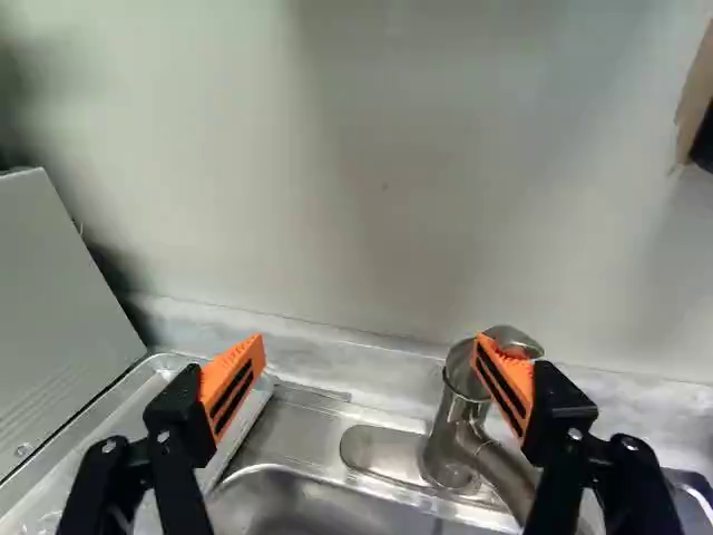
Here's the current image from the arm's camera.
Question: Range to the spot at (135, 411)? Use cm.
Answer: 38 cm

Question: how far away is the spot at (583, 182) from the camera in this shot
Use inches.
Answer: 9 in

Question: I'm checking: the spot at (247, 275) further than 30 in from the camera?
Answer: no

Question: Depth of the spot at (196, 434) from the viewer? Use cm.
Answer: 11 cm

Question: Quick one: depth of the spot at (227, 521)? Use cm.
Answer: 31 cm

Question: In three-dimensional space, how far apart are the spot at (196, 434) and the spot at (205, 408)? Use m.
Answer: 0.01 m

